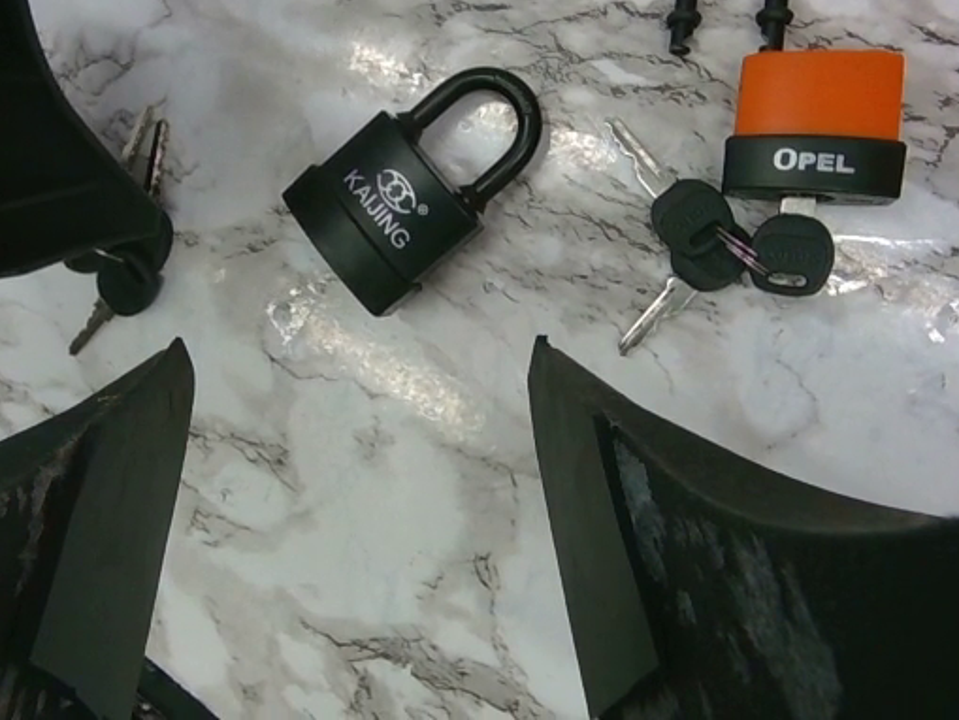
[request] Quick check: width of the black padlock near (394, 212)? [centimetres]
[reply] Looks like 5.2 cm.
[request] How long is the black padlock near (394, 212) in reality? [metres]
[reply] Roughly 0.088 m.
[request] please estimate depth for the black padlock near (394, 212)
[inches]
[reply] It's 9.7 in away.
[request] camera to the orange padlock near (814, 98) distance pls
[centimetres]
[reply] Estimated at 20.7 cm.
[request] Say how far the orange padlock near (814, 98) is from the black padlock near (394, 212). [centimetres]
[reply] About 12.8 cm, straight-line.
